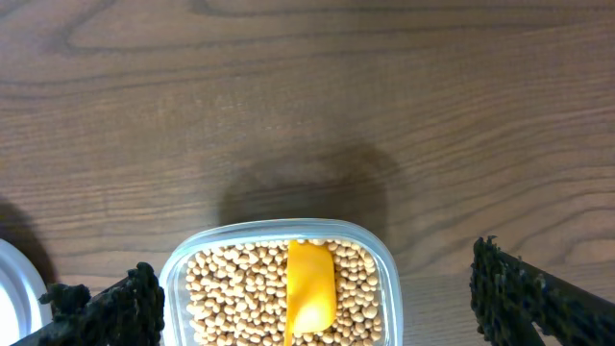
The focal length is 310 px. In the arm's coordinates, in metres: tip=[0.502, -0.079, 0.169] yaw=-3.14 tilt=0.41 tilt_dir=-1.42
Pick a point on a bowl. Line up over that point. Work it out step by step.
Bowl: pixel (295, 229)
Going straight down, the gripper lands at: (316, 220)
Offset right in the picture ≈ -0.014 m
Offset up in the picture ≈ -0.006 m
Picture right, in the arm's axes = (cos(yaw), sin(yaw)) = (cos(-3.14), sin(-3.14)) = (-1.000, -0.002)
Picture up, in the arm's axes = (-sin(yaw), cos(yaw)) = (0.002, -1.000)
Move = offset right × picture right + offset up × picture up = -0.014 × (-1.000, -0.002) + (-0.006) × (0.002, -1.000) = (0.014, 0.006) m
New position = tip + move = (0.502, -0.079) + (0.014, 0.006) = (0.516, -0.073) m
Distance to move = √(0.014² + 0.006²) = 0.015 m
Lined up already (within 0.02 m)? 0.015 < 0.02, so yes
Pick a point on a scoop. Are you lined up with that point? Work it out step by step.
Scoop: pixel (310, 286)
Going straight down, the gripper lands at: (316, 220)
Offset right in the picture ≈ -0.003 m
Offset up in the picture ≈ -0.044 m
Picture right, in the arm's axes = (cos(yaw), sin(yaw)) = (cos(-3.14), sin(-3.14)) = (-1.000, -0.002)
Picture up, in the arm's axes = (-sin(yaw), cos(yaw)) = (0.002, -1.000)
Move = offset right × picture right + offset up × picture up = -0.003 × (-1.000, -0.002) + (-0.044) × (0.002, -1.000) = (0.003, 0.044) m
New position = tip + move = (0.502, -0.079) + (0.003, 0.044) = (0.505, -0.035) m
Distance to move = √(0.003² + 0.044²) = 0.044 m
Lined up (within 0.02 m)? 0.044 ≥ 0.02, so no
